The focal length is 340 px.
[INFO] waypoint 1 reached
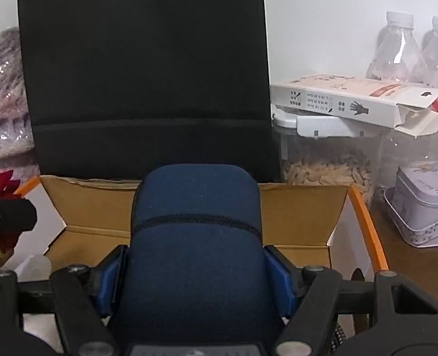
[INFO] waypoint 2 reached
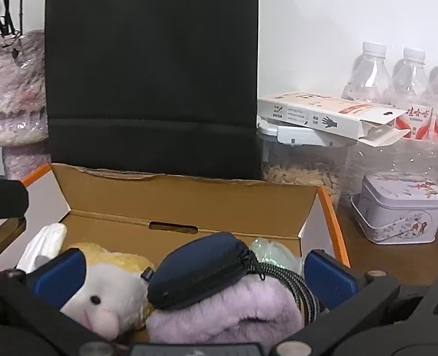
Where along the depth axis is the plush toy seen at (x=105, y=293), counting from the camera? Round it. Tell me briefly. The plush toy seen at (x=105, y=293) has a depth from the camera of 7 inches.
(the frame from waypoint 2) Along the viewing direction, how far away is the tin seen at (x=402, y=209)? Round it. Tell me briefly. The tin seen at (x=402, y=209) is at a depth of 14 inches.
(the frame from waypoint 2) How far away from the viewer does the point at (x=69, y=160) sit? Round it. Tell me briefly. Relative to the camera, the point at (x=69, y=160) sits at a depth of 15 inches.
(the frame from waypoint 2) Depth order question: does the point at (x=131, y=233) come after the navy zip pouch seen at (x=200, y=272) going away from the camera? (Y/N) Y
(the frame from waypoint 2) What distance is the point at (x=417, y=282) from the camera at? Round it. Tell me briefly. The range from the camera to the point at (x=417, y=282) is 12 inches.
